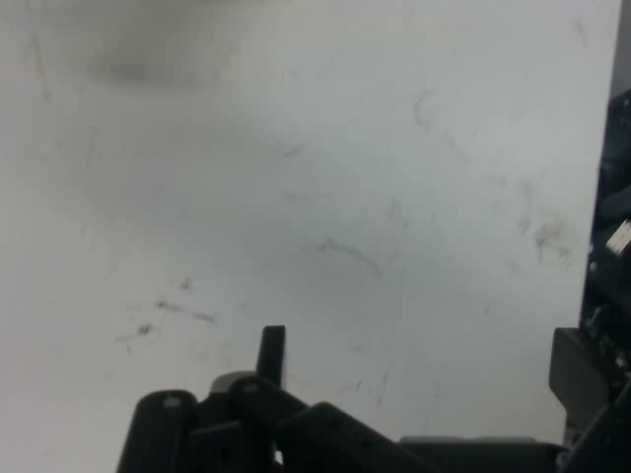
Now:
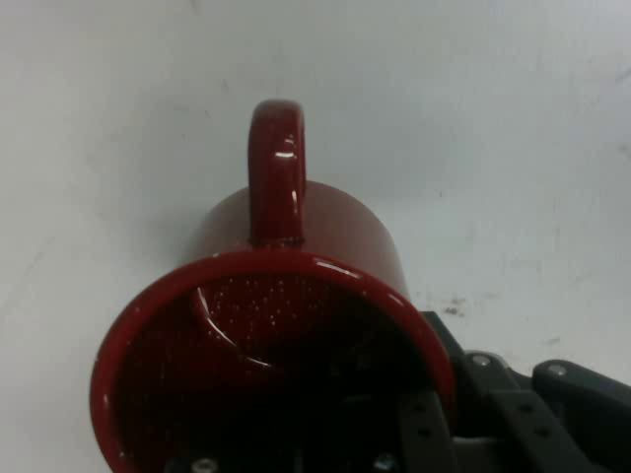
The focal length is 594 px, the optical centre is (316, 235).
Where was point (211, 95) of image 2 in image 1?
[45, 147]
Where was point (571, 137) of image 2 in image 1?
[249, 185]
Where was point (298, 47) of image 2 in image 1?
[101, 126]
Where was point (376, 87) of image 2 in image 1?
[143, 150]
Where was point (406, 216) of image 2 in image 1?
[156, 223]
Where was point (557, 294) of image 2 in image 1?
[239, 272]
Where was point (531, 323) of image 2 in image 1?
[225, 290]
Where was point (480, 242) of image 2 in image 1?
[197, 241]
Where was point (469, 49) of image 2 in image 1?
[196, 135]
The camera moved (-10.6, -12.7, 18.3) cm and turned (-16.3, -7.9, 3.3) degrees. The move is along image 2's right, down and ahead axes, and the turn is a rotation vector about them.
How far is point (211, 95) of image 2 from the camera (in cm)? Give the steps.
Same point in image 1: (45, 147)
Lens distortion: small
Without the rotation = (45, 147) rotated by (16.3, 7.9, -3.3) degrees = (112, -14)
Shift in y = -14 - 95 = -109 px
Pixels from centre = -14 - 235 = -249 px
Depth = (focal length * move down - pixels from centre * move ahead) / shift = (594 * (-12.7) - (-249) * 18.3) / (-109) = (-7543.8 - (-4556.7)) / (-109) = -2987.1 / (-109) = 27.4 cm
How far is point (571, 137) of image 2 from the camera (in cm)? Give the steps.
Same point in image 1: (249, 185)
Lens distortion: small
Without the rotation = (249, 185) rotated by (16.3, 7.9, -3.3) degrees = (322, 8)
Shift in x = 322 - 571 = -249 px
Pixels from centre = 322 - 316 = 6 px
Depth = (focal length * move right - pixels from centre * move ahead) / shift = (594 * (-10.6) - 6 * 18.3) / (-249) = (-6296.4 - 109.8) / (-249) = -6406.2 / (-249) = 25.7 cm
